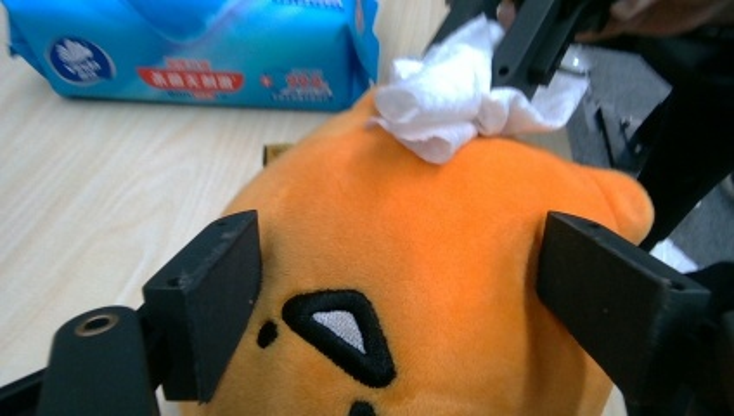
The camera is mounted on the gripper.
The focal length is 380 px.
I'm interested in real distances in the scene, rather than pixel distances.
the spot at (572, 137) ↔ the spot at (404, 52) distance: 113.8 cm
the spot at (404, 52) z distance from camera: 30.0 cm
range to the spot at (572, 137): 123.0 cm
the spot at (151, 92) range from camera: 23.2 cm
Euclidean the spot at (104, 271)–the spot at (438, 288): 16.9 cm
